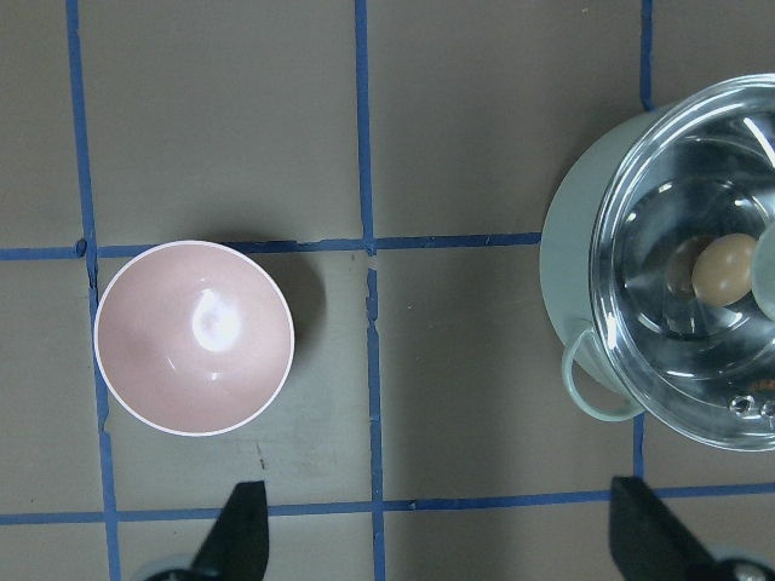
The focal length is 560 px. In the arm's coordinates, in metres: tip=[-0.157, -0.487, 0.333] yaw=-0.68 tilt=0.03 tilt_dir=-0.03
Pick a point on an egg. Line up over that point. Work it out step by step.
Egg: pixel (722, 266)
Going straight down, the gripper lands at: (395, 325)
Error right in the image ≈ 0.244 m
Error up in the image ≈ 0.050 m
Image right, in the arm's axes = (cos(yaw), sin(yaw)) = (cos(-0.68), sin(-0.68)) = (0.778, -0.629)
Image up, in the arm's axes = (-sin(yaw), cos(yaw)) = (0.629, 0.778)
Move = error right * image right + error up * image up = 0.244 * (0.778, -0.629) + 0.050 * (0.629, 0.778) = (0.221, -0.115) m
Target = tip + move = (-0.157, -0.487) + (0.221, -0.115) = (0.064, -0.602) m
Distance to move = sqrt(0.221^2 + (-0.115)^2) = 0.249 m
Lined up already (within 0.02 m)? 0.249 >= 0.02, so no
